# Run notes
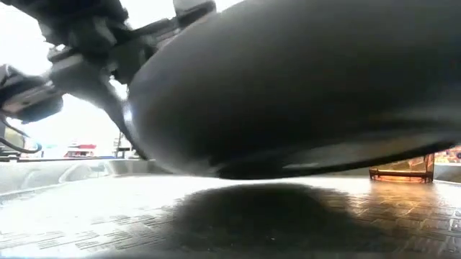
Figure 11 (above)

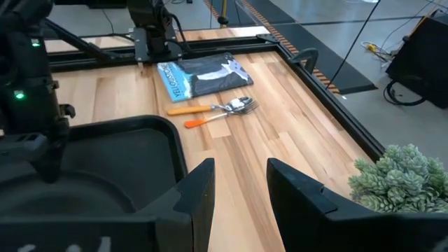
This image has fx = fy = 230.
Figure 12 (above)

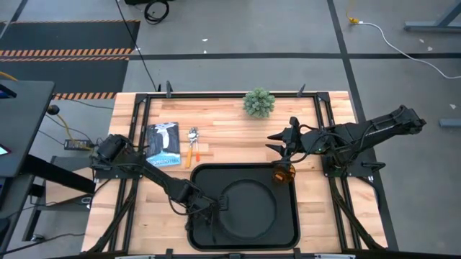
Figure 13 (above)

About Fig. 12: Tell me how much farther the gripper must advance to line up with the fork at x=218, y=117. 39.1 centimeters.
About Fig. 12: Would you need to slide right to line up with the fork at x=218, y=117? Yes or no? No.
